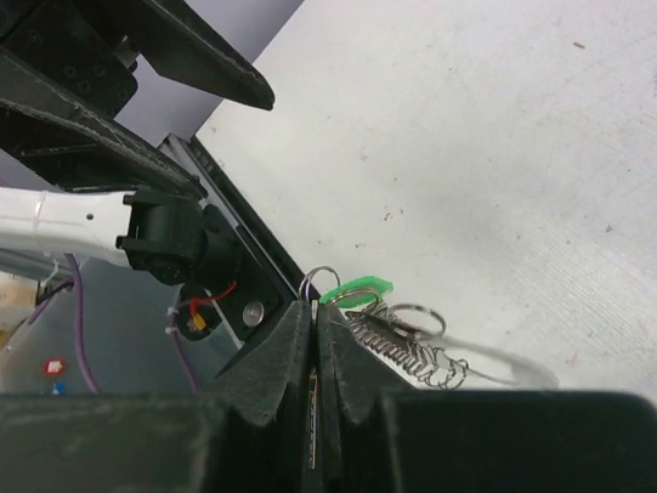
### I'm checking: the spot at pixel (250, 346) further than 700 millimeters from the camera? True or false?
False

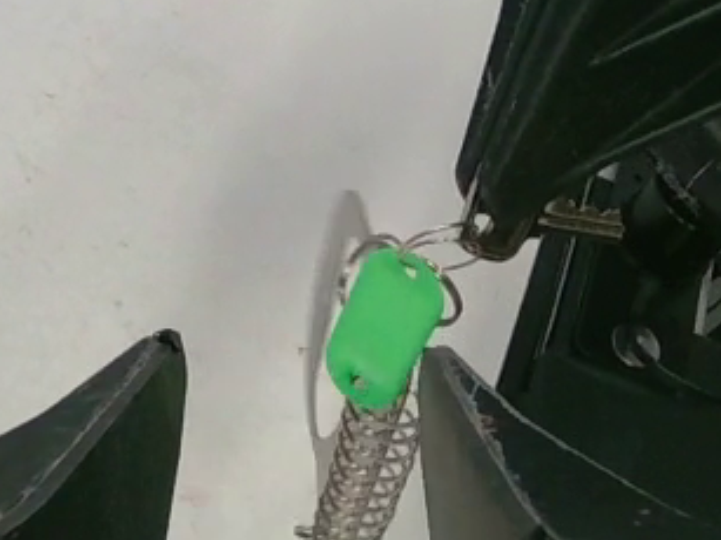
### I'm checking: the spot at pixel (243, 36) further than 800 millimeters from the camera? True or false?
False

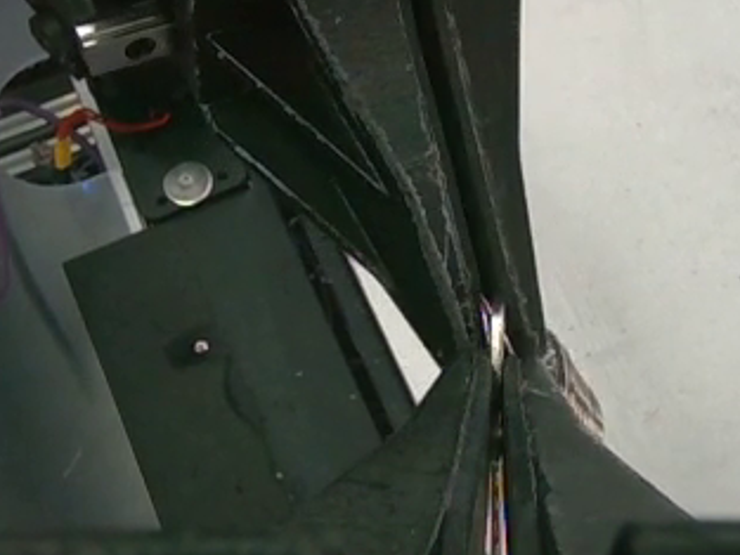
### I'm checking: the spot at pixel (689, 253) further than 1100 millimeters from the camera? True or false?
False

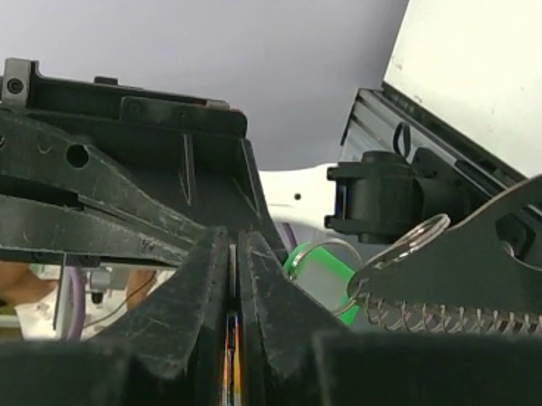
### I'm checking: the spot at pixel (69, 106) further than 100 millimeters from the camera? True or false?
True

